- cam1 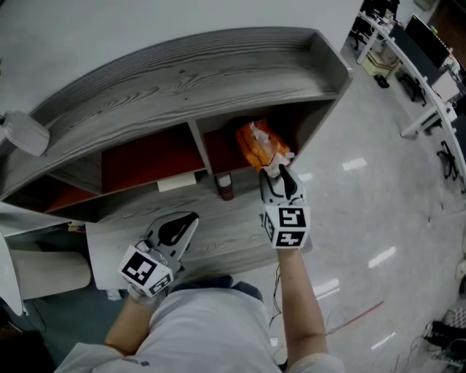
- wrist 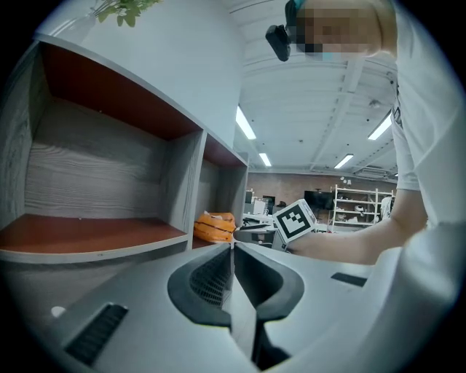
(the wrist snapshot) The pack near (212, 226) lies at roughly thirty-one centimetres from the camera.
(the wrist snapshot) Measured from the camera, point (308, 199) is four hundred four centimetres away.
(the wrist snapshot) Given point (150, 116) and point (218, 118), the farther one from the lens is point (218, 118).
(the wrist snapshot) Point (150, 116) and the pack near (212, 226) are thirty-one centimetres apart.
